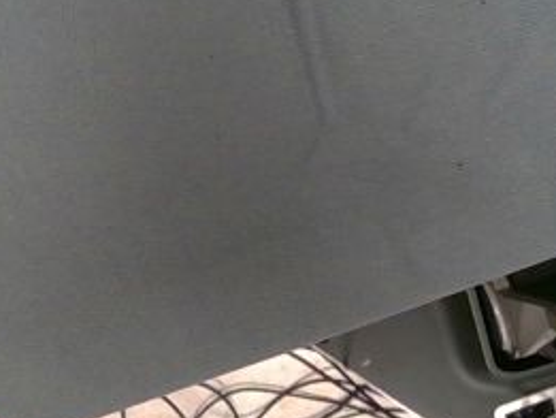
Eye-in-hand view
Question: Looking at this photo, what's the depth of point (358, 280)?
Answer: about 247 millimeters

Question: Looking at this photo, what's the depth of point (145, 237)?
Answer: about 231 millimeters

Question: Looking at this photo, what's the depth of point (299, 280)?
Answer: about 244 millimeters

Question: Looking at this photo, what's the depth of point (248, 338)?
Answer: about 248 millimeters

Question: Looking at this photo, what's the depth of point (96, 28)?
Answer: about 209 millimeters

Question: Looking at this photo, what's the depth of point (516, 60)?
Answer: about 230 millimeters

